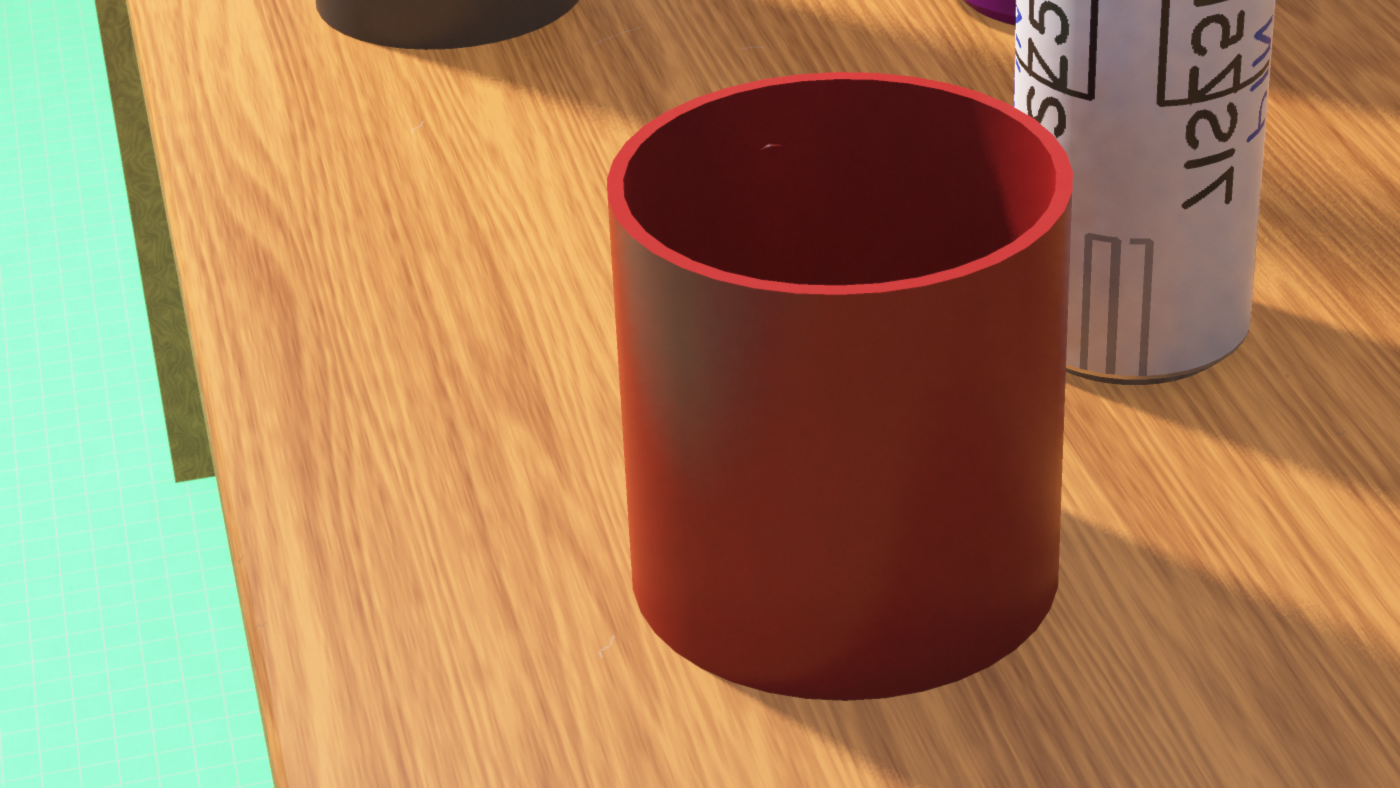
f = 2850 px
larger camera distance the surface at (16, 513) or the surface at (1155, 736): surface at (16, 513)
camera-to-mug at (845, 410) distance (cm): 49.5
the surface at (1036, 498) z distance from camera (cm): 52.7
the surface at (588, 195)/the surface at (699, 521) closer to camera: surface at (699, 521)
d(the surface at (1155, 736), the mug at (845, 410)) (cm): 8.6
spatial distance the surface at (1036, 498) to the surface at (699, 521) (cm): 6.3
the surface at (1265, 54) distance from lens (cm): 58.5
depth at the surface at (1365, 444) (cm): 59.4
